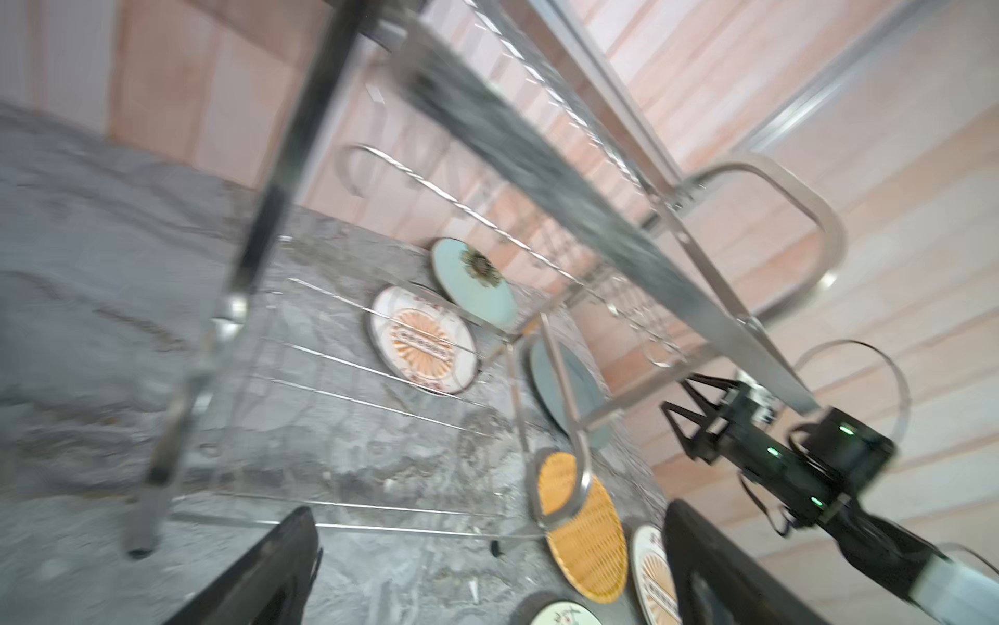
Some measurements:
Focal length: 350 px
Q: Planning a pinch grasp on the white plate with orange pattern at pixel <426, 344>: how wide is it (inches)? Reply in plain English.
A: Close to 7.0 inches.
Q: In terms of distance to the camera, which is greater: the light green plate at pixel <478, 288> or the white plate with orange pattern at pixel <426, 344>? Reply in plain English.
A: I'd go with the light green plate.
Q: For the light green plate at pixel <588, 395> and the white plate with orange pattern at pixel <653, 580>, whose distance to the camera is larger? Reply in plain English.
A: That's the light green plate.
